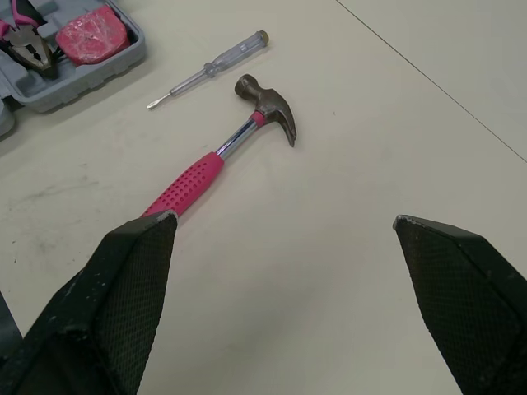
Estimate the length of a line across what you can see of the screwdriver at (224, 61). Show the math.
Real size ≈ 13.0 cm
Edges: (148, 108), (267, 35)
Apparent size = √((267 − 148)² + (108 − 35)²) = 140 px
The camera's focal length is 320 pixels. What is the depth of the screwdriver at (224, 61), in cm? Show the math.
Depth = focal length × real size / apparent size = 320 × 13.0 / 140 = 29.7 cm
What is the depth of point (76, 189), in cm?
25.1
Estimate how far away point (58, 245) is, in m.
0.23
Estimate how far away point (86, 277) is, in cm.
6.1
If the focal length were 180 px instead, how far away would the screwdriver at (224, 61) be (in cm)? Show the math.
Depth = focal length × real size / apparent size = 180 × 13.0 / 140 = 16.7 cm
